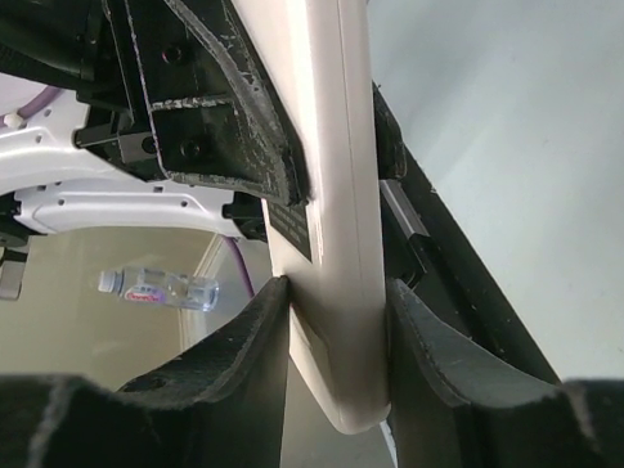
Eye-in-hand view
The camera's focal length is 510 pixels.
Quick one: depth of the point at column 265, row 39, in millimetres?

Approximately 112 mm.

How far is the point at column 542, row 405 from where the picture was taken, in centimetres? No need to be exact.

4 cm.

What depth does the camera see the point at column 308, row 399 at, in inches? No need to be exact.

I'd say 22 in.

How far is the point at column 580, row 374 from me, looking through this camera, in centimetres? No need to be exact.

Close to 30 cm.

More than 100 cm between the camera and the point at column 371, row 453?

No.

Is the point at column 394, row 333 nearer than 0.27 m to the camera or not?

Yes.

